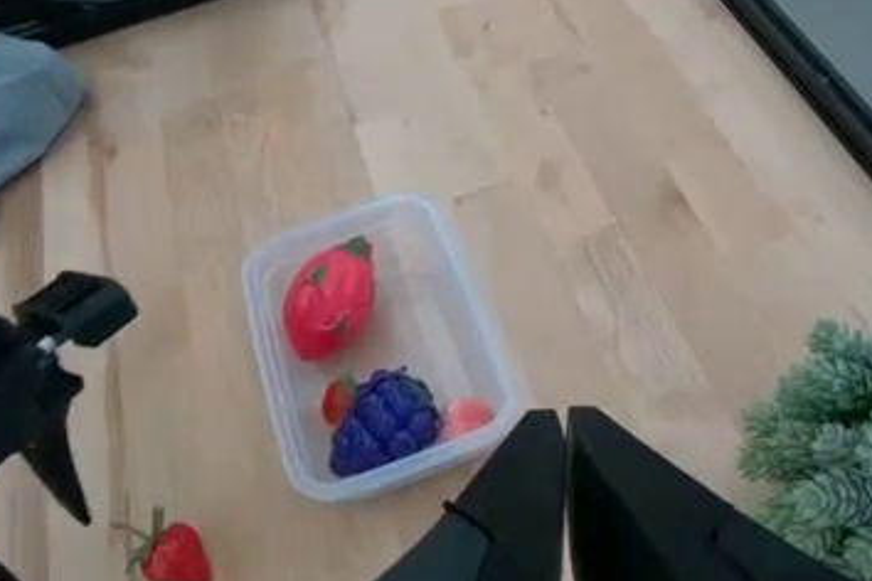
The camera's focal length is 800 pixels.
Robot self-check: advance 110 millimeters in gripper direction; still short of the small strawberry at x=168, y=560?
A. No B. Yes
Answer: B. Yes
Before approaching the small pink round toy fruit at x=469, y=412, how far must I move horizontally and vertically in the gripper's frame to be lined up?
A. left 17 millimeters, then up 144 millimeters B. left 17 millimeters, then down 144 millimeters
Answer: B. left 17 millimeters, then down 144 millimeters
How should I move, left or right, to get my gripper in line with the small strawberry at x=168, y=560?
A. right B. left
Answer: B. left
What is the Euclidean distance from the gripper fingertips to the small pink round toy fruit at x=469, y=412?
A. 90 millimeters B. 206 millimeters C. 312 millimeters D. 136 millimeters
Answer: C. 312 millimeters
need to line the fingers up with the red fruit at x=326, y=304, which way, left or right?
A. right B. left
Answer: B. left
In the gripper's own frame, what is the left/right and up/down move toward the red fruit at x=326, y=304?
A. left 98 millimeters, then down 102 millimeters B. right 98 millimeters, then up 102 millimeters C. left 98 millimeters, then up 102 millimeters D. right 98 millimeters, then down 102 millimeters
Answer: A. left 98 millimeters, then down 102 millimeters
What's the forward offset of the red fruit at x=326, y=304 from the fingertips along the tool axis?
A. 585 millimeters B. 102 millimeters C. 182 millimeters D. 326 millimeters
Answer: D. 326 millimeters
